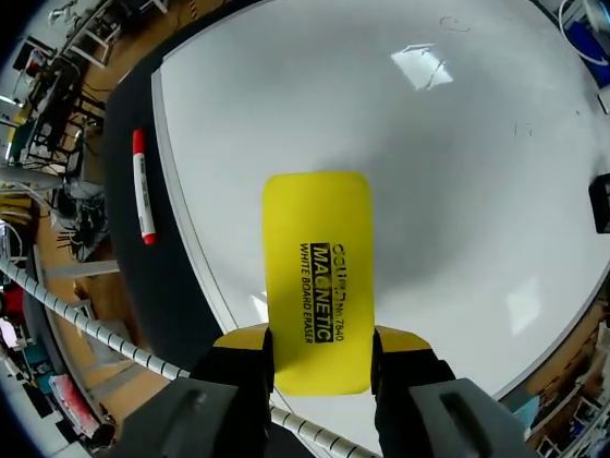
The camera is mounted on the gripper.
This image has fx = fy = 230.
[request] I'd like to know which is nearer the camera: the eraser at (317, 266) or the whiteboard at (459, 159).
[reply] the eraser
[request] Is the surface at (151, 268) in front of the surface at (283, 252), as seen from the camera?
[reply] no
[request] please estimate depth for the surface at (238, 125)
[reply] around 18.8cm
[request] Please verify whether the lens is less than 50cm from the surface at (180, 75).
[reply] yes
[request] Along the viewing direction, how far away is the surface at (426, 273)?
[reply] around 15.9cm
[request] Quick one: depth of the surface at (300, 92)?
[reply] around 18.0cm
